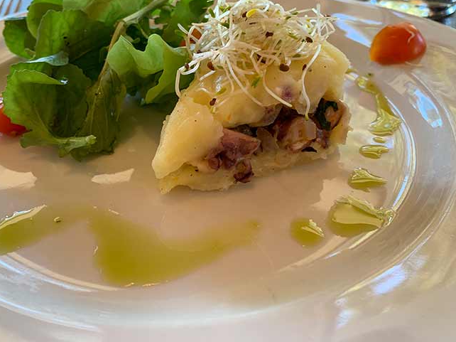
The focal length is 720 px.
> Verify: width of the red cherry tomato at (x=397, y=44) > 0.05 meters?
no
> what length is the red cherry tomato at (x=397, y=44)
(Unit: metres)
approx. 0.031 meters
